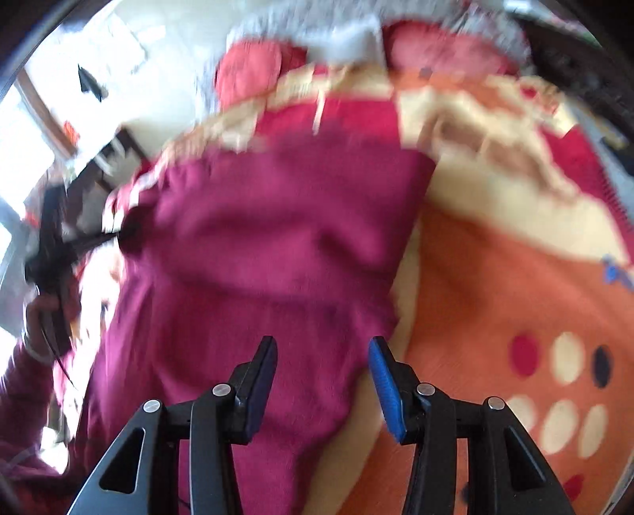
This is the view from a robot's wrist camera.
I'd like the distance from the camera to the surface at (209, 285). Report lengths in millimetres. 199 millimetres
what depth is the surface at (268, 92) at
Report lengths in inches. 15.5 inches
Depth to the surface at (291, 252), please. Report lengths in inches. 6.3 inches
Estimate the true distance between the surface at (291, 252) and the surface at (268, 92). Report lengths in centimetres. 45.4 centimetres
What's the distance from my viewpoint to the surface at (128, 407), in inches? 6.9 inches
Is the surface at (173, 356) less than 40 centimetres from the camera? yes
